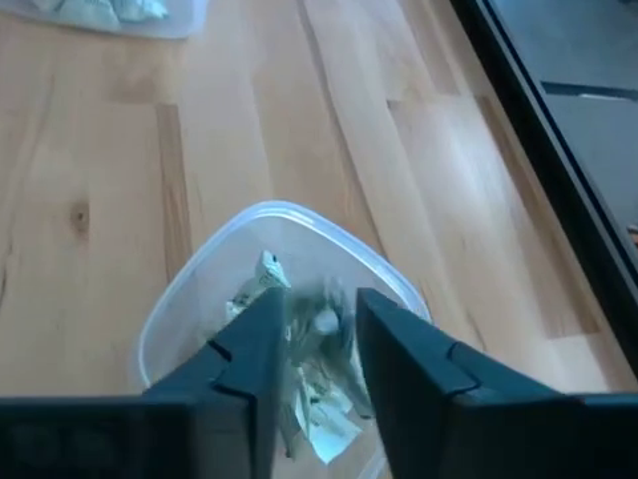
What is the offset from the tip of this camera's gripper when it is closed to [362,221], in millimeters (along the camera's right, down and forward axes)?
(20, -28, 123)

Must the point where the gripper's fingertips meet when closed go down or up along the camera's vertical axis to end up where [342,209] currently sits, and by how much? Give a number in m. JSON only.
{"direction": "up", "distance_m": 0.034}

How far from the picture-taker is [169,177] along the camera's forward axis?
20.6 cm

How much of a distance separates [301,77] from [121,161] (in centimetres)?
12.5

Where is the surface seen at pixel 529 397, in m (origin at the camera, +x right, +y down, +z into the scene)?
(0.029, 0.022, 0.062)

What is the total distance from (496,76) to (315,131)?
16.8 cm

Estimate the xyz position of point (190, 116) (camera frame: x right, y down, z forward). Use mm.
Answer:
(-69, -66, 227)

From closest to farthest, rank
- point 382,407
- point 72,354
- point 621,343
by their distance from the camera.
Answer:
1. point 382,407
2. point 72,354
3. point 621,343

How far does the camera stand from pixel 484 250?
0.252m

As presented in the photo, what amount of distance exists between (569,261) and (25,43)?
0.330 metres

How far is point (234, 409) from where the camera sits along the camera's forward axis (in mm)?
46

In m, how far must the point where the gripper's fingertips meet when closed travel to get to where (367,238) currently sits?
0.122

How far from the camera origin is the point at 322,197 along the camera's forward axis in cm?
23.1

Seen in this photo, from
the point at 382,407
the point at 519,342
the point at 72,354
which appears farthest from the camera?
the point at 519,342

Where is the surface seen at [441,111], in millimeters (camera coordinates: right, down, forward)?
(83, -87, 299)

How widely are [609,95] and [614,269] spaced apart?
2.040 meters

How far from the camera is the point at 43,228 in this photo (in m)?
0.175

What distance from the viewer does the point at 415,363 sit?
0.074m

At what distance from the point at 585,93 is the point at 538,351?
1982mm

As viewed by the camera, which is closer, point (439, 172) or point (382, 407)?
point (382, 407)

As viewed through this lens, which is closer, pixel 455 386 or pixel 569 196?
pixel 455 386

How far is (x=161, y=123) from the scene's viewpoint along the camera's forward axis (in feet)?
0.716

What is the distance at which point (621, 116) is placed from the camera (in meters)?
1.847

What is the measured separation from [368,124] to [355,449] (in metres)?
0.182

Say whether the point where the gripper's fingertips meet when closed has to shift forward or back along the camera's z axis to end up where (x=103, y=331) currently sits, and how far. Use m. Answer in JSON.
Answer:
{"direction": "forward", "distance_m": 0.055}

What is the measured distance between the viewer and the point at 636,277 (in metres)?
0.263
